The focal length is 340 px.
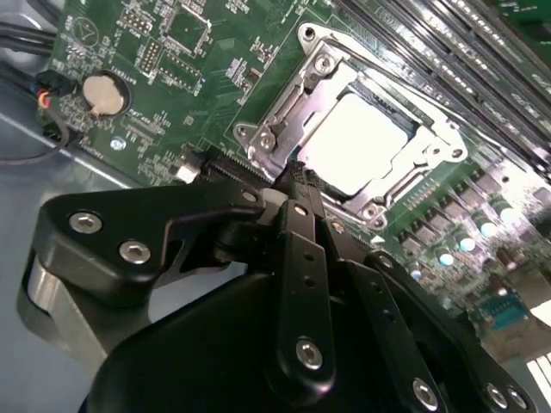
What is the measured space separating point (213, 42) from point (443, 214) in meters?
0.15

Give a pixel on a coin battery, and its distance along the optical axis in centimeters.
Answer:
[102, 94], 16.6 centimeters

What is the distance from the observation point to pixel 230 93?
0.543ft

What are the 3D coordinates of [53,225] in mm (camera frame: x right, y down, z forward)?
(-43, 4, 66)

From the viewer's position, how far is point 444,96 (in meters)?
0.16

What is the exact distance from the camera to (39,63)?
0.595 ft

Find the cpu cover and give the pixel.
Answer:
(405, 102)

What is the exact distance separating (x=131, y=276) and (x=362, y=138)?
12.9 centimetres

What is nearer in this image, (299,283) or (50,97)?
(299,283)

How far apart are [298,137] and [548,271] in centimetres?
16.8

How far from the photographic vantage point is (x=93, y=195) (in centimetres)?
7.8

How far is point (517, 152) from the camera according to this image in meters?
0.17

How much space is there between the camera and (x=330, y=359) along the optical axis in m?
0.06

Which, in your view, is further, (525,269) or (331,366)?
(525,269)

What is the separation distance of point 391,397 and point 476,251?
0.564 ft

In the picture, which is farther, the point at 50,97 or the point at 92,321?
the point at 50,97

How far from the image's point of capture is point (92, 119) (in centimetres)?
17.9

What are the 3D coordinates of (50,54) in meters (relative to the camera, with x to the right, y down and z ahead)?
(-0.115, -0.077, 0.174)

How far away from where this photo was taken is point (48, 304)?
0.234 feet
